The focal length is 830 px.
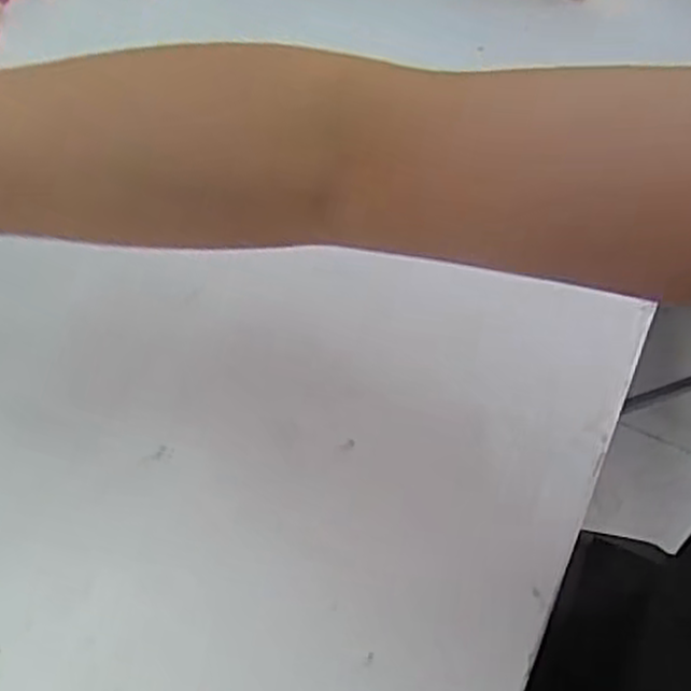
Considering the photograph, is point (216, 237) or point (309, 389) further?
point (309, 389)

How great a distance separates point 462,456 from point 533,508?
0.040 metres

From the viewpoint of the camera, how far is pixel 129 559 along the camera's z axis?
1.151 ft

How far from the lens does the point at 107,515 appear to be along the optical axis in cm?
36.3

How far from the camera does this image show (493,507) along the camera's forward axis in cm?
38.1

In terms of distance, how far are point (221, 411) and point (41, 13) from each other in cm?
32.7

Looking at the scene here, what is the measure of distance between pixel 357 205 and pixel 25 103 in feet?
0.410

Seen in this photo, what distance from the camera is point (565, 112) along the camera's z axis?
0.296 m

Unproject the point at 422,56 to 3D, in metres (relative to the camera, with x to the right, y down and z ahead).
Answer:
(0.060, -0.225, 0.661)

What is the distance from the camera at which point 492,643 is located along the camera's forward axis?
1.116 feet

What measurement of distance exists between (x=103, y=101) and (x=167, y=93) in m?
0.023

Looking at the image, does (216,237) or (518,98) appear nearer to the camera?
(518,98)

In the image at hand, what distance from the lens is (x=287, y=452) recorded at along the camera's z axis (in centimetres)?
38.7

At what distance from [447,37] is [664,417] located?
29.48 inches

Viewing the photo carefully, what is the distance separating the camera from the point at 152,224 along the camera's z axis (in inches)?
12.82

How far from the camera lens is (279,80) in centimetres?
31.2

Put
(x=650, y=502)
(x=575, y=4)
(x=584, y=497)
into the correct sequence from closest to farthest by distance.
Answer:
1. (x=584, y=497)
2. (x=575, y=4)
3. (x=650, y=502)

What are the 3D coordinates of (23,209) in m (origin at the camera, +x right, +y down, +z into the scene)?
(-0.121, -0.051, 0.313)

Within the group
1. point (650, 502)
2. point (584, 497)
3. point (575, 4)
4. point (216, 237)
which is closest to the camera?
point (216, 237)

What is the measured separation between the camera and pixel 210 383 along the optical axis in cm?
39.9

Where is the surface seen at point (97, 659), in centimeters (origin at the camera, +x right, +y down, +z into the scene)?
(-9.9, 12.6, 32.4)

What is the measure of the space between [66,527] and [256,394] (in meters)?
0.106
